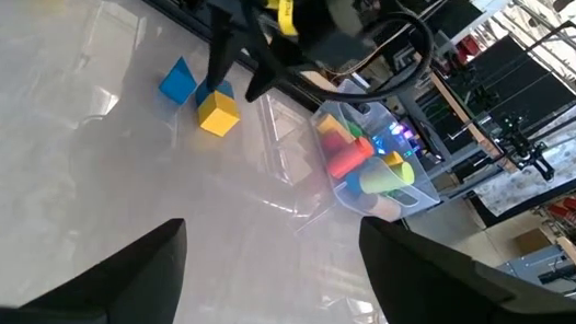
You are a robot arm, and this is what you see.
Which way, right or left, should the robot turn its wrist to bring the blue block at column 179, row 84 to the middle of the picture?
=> Left.
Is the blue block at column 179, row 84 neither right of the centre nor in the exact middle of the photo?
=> Yes.
